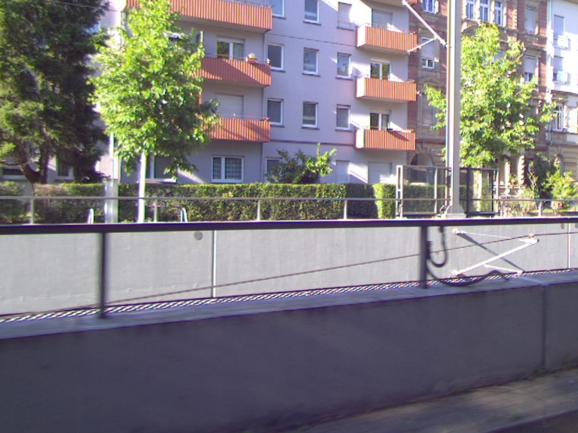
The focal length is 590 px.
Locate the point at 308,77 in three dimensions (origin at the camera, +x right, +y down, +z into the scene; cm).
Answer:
(115, -757, 3277)

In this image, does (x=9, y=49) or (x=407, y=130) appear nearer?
(x=9, y=49)

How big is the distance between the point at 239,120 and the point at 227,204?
6505mm

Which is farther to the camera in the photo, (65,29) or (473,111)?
(473,111)

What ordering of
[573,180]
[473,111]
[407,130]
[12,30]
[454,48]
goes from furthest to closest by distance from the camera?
[573,180], [407,130], [473,111], [12,30], [454,48]

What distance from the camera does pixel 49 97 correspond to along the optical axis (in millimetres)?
21757

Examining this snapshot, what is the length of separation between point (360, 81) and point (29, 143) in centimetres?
1725

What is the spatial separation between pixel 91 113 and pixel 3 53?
145 inches

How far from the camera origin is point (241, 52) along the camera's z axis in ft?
101

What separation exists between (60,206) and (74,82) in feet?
15.0

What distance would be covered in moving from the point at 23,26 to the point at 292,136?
14.7 meters

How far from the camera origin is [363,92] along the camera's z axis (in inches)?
1354

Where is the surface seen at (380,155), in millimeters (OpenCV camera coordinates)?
(5599, -3560, 35203)

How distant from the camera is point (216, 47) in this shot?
3654 centimetres

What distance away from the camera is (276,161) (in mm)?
32405

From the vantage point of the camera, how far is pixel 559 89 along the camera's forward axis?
41.3 m

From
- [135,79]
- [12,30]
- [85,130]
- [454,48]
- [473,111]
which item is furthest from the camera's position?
[473,111]

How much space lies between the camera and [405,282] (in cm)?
1341

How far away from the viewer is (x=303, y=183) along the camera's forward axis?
26431mm

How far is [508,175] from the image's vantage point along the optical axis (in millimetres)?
39341

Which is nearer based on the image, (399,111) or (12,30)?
(12,30)

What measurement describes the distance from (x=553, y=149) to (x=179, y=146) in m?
31.9

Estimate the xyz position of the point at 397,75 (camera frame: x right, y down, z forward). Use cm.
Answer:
(672, -837, 3522)
